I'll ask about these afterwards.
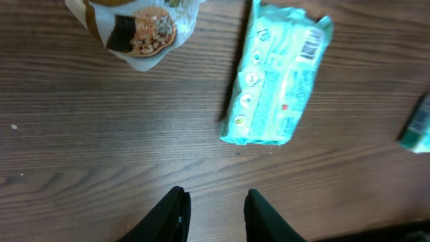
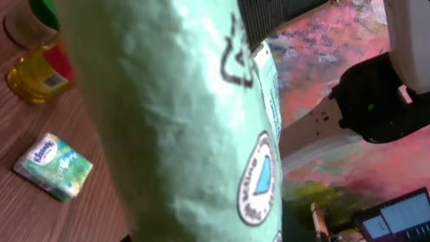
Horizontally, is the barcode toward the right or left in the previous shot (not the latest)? Right
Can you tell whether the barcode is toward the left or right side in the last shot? Left
